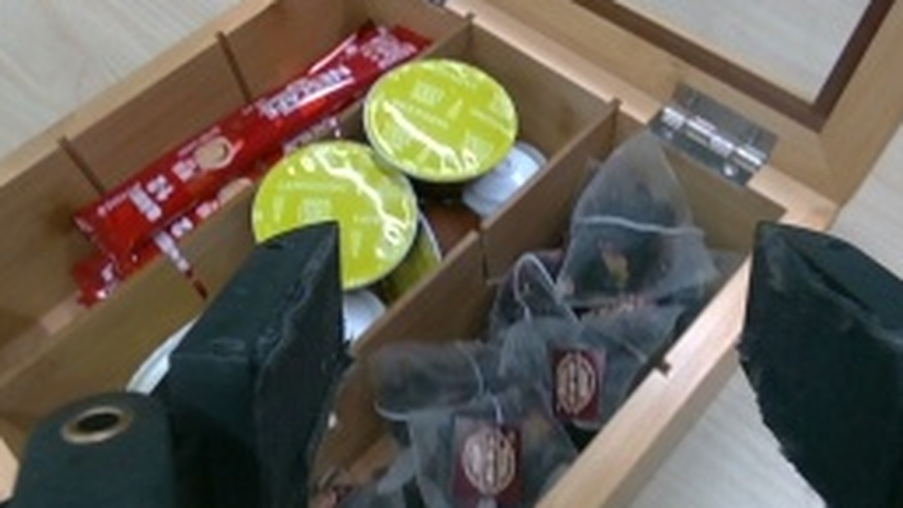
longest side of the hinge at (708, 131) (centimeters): 3.7
